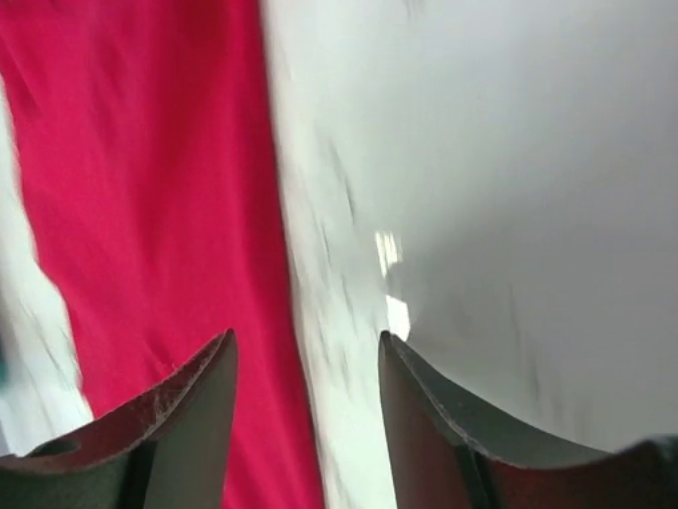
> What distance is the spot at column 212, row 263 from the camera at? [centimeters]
20.7cm
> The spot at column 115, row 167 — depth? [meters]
0.236m
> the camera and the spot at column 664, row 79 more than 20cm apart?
Nope
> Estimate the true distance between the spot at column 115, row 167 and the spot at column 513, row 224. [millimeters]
185mm
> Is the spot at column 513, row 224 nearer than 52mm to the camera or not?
Nope
